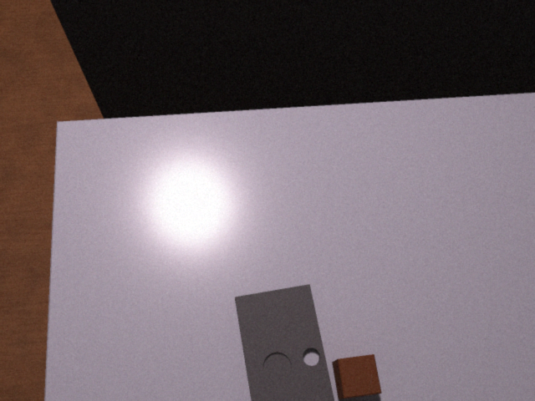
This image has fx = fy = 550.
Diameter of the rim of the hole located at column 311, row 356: 0.020 m
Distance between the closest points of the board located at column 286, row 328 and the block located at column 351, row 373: 0.006 m
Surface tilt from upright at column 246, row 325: 90 deg
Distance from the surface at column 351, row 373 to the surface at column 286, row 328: 0.090 m
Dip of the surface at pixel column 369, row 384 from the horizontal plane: 0 deg
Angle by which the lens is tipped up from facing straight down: 22 deg
